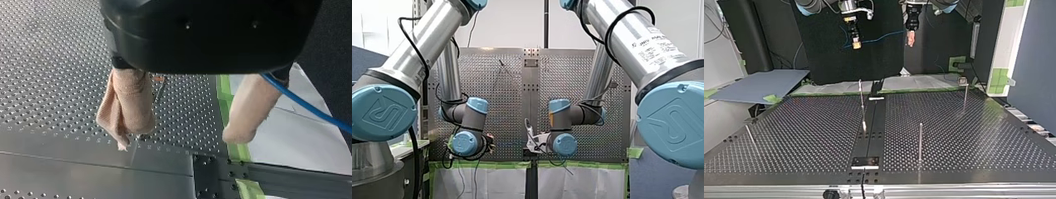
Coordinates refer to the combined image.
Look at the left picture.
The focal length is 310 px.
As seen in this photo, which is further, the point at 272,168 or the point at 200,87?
the point at 200,87

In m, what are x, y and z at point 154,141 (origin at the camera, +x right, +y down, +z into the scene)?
(-0.044, 0.088, 0.632)

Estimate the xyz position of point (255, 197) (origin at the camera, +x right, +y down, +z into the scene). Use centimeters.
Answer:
(15.5, 19.1, 59.7)

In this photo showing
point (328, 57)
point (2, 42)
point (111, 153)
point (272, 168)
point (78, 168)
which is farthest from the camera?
point (328, 57)

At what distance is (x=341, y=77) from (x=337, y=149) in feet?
0.796

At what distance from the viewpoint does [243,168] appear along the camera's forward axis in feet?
2.115

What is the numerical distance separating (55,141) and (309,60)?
2.767 feet

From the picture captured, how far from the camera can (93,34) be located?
843mm

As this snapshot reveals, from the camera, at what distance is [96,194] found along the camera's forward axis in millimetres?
520

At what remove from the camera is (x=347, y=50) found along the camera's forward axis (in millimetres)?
886

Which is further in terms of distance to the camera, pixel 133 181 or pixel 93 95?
pixel 93 95

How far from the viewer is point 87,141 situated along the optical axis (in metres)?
0.592

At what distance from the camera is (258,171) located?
658 millimetres

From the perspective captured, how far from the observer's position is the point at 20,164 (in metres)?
0.522

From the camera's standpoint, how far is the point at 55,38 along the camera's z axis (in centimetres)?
78.7

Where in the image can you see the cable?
[324,116]

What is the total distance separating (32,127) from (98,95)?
0.511 ft

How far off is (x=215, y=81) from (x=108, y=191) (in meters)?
0.432
